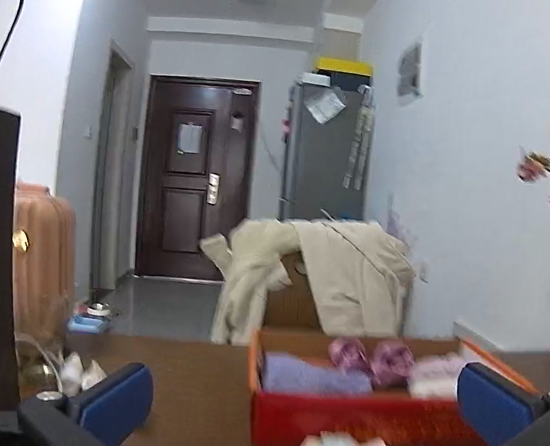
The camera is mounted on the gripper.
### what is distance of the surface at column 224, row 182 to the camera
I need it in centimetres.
488.9 cm.

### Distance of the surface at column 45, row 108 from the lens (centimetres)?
260.8 cm.

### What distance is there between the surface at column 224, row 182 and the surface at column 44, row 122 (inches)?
96.4 in.

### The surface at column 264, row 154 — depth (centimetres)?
487.4 cm.

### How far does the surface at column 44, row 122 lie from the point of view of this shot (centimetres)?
261.3 cm.

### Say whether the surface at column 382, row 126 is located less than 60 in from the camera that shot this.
No.

